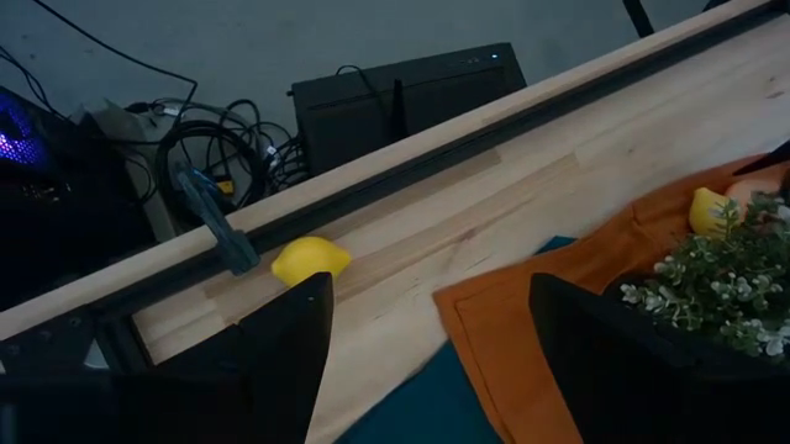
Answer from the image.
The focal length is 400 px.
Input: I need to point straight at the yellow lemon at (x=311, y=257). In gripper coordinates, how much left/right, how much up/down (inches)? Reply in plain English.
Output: Aligning the claw with the yellow lemon at (x=311, y=257) in the gripper's frame takes 3.1in left and 2.9in down.
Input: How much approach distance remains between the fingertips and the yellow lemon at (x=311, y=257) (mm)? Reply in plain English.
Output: Along the gripper's pointing direction, the yellow lemon at (x=311, y=257) lies ahead of the fingertips by 188mm.
